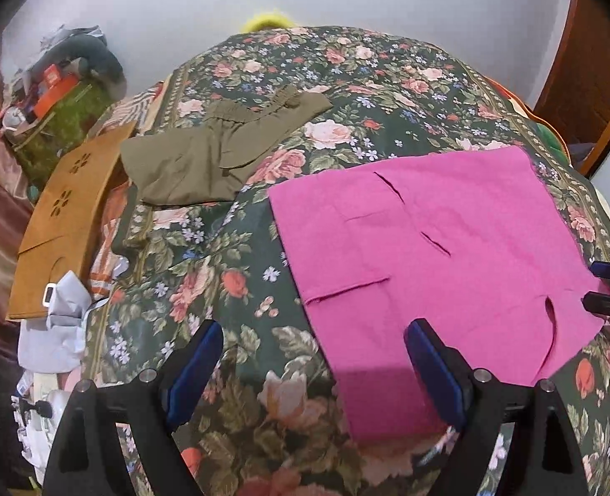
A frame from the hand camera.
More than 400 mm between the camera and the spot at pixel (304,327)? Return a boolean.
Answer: False
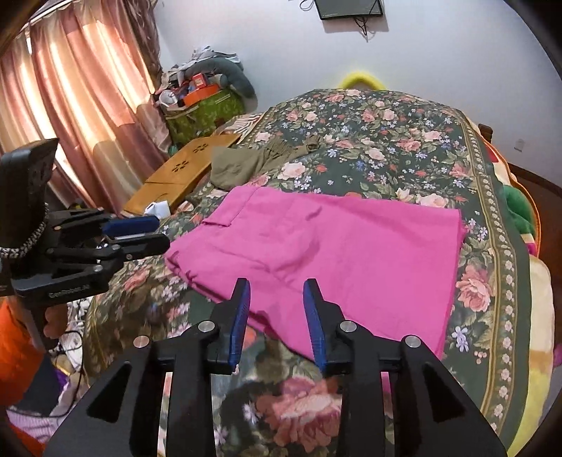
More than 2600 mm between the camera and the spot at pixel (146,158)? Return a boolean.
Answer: False
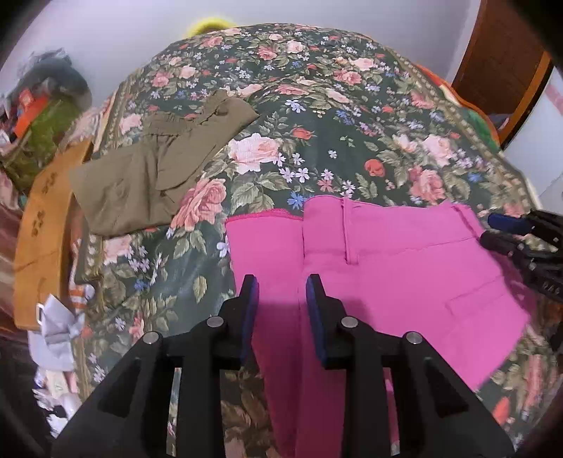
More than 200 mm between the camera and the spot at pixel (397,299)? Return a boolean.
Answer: False
